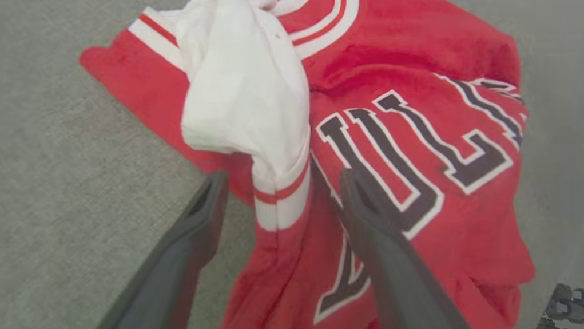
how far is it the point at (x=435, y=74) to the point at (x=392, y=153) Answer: It comes to 5.8 cm.
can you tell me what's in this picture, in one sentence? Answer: a red and white piece of clothing with big black and white letters lies crumpled on a grey surface, with two dark gripper fingers reaching in over it.
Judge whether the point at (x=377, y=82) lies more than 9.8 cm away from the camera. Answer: yes
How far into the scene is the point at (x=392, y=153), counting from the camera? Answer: The point at (x=392, y=153) sits about 11.7 cm away.
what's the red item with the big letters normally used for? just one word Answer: wearing
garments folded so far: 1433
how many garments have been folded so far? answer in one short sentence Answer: 1433 garments have been folded so far.
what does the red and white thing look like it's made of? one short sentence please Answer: it looks like it's made of soft fabric.
